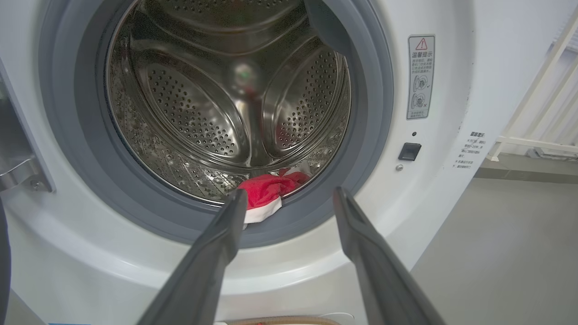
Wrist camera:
Answer this for the image: the spot at pixel <376, 20> closer to the camera than the spot at pixel <123, 215>?
Yes.

How much deeper does the spot at pixel <337, 154> sit in the image than the spot at pixel <419, 75> in cm?
8.5

Estimate the camera's range to the spot at pixel <133, 221>. Answer in cm.
25.7

depth of the spot at pixel <410, 145>
Answer in cm.
25.8

How far is it from the spot at pixel <414, 65> over to the spot at pixel <123, 215> in cm?
35.0

dist the spot at pixel <337, 154> to the spot at pixel <376, 20> in cm?
16.2

What's the depth to the spot at pixel <414, 65> in cm?
20.9

How far is the spot at pixel <410, 145> from the spot at pixel <133, 221> in cm?
33.7

